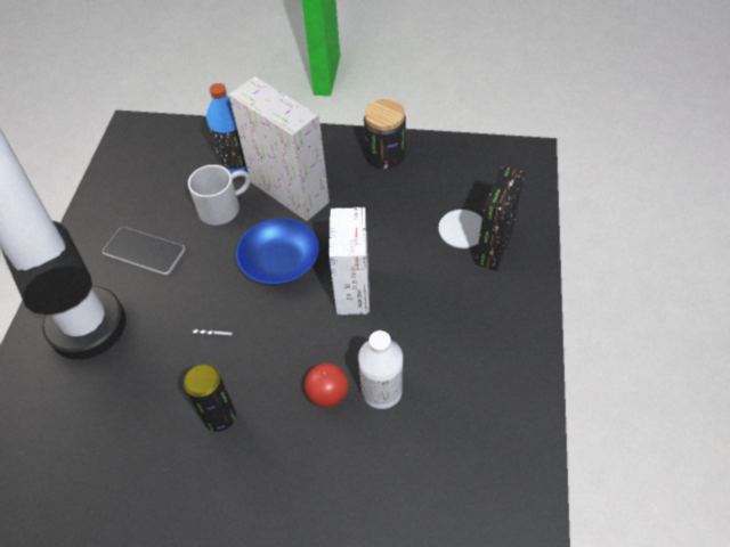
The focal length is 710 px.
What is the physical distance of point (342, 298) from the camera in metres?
1.192

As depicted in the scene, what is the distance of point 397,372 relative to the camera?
3.451ft

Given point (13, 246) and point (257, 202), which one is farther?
point (257, 202)

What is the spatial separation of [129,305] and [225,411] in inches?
12.49

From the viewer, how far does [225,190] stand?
4.290 feet

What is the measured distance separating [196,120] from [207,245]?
35.3cm

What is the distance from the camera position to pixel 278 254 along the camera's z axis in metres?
1.312

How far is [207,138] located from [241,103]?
0.298 m

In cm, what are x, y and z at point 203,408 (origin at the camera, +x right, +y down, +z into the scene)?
(-23.8, 19.9, 104.3)

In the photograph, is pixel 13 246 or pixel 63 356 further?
pixel 63 356

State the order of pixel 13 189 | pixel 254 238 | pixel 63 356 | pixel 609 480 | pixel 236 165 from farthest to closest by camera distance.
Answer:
pixel 609 480
pixel 236 165
pixel 254 238
pixel 63 356
pixel 13 189

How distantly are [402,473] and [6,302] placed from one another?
1803 mm

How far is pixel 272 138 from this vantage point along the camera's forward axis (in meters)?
1.237

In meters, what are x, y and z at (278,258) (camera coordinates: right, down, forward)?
(-0.159, -0.028, 1.307)

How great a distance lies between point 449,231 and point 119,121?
772mm

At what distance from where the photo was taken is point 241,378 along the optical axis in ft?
3.838

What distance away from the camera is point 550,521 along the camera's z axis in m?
1.018

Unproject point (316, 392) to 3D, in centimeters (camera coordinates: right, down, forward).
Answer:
(-7.5, 18.4, 109.2)

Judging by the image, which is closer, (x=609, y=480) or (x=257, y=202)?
(x=257, y=202)

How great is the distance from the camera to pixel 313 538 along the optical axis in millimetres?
1017

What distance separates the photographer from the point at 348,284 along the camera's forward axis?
3.804 feet

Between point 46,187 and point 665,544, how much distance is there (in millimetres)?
2366

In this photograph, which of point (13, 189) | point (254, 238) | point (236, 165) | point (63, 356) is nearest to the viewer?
point (13, 189)
